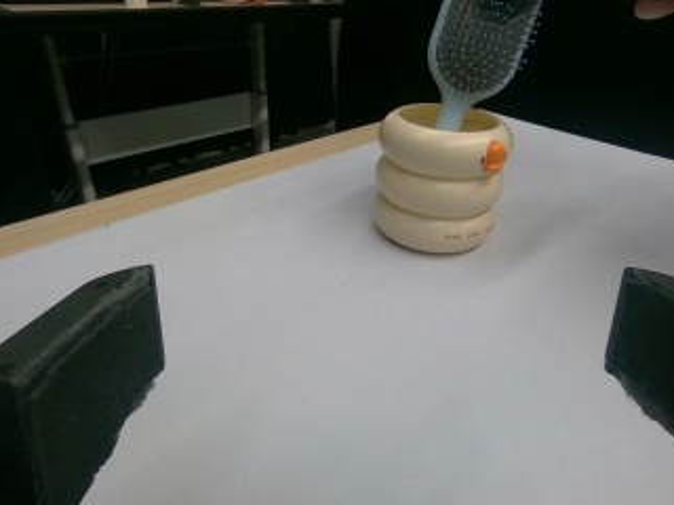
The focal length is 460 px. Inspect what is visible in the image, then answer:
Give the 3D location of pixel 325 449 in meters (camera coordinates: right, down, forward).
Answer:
(-0.006, 0.095, 0.220)

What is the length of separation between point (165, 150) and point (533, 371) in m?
2.136

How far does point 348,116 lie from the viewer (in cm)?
176.0

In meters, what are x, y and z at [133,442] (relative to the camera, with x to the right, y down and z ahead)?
(-0.097, 0.091, 0.218)

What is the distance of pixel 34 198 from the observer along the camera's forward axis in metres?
1.309

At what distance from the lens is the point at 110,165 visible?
2006mm

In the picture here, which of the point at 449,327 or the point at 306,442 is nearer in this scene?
the point at 306,442

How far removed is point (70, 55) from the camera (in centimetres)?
145.1

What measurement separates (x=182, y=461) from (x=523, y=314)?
0.758 ft

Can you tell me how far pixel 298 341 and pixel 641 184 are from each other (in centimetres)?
45.9

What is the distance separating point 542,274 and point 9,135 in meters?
1.350

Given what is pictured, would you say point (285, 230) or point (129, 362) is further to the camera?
point (285, 230)

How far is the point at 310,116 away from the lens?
252.5 centimetres

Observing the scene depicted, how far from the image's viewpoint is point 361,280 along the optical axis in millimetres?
338

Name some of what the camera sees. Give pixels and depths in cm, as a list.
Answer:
- holder (443, 179): 33.2 cm

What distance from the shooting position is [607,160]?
576mm

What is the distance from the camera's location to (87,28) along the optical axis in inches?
37.25

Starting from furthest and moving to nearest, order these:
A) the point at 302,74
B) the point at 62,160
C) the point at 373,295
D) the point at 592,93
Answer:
the point at 302,74 → the point at 62,160 → the point at 592,93 → the point at 373,295
